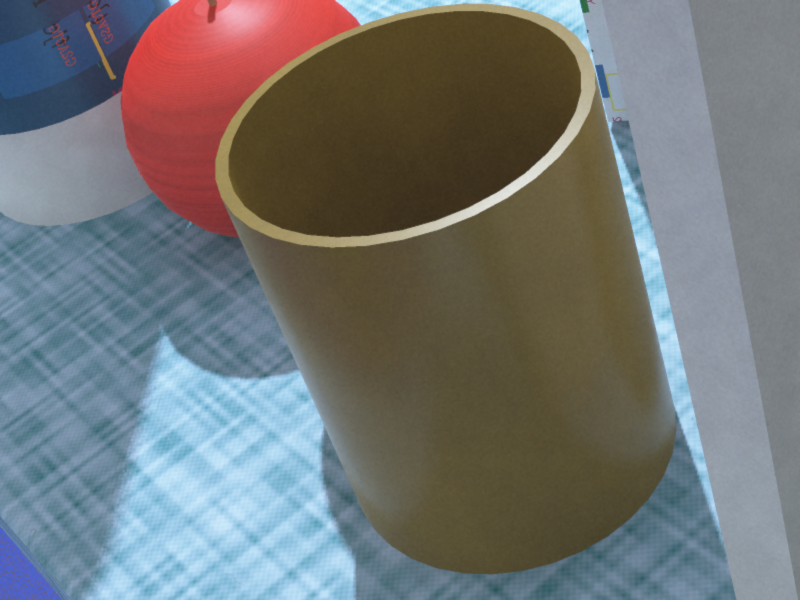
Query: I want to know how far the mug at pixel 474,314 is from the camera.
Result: ~0.322 meters
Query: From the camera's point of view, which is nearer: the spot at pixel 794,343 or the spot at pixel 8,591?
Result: the spot at pixel 794,343
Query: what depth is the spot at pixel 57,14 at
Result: ~0.492 meters
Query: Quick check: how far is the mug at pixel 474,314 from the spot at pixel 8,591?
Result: ~1.533 meters
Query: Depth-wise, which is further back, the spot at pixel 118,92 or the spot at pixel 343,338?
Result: the spot at pixel 118,92
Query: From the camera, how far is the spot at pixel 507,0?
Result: ~0.569 meters
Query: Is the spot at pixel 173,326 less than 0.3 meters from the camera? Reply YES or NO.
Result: NO
